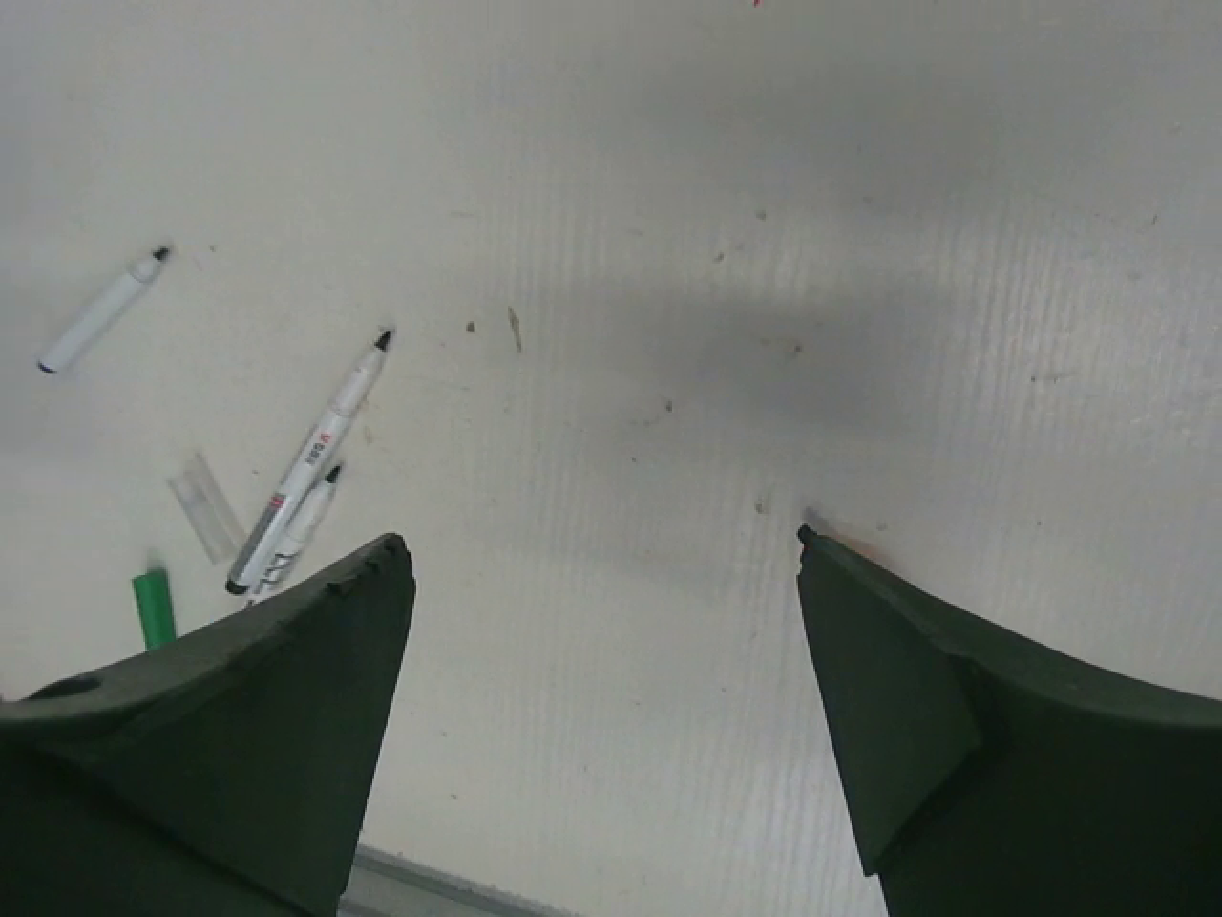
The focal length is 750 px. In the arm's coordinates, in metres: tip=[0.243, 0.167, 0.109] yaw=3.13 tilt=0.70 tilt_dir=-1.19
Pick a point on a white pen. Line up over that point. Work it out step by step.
White pen: pixel (104, 310)
Spot straight below the gripper: (700, 453)
Offset right in the image ~ -0.240 m
Offset up in the image ~ 0.042 m
Image right, in the arm's axes = (cos(yaw), sin(yaw)) = (cos(3.13), sin(3.13)) = (-1.000, 0.012)
Image up, in the arm's axes = (-sin(yaw), cos(yaw)) = (-0.012, -1.000)
Move = offset right * image right + offset up * image up = -0.240 * (-1.000, 0.012) + 0.042 * (-0.012, -1.000) = (0.239, -0.045) m
Target = tip + move = (0.243, 0.167) + (0.239, -0.045) = (0.482, 0.122) m
Distance to move = sqrt(0.239**2 + (-0.045)**2) = 0.243 m
Lined up to begin with (within 0.02 m)? 0.243 >= 0.02, so no
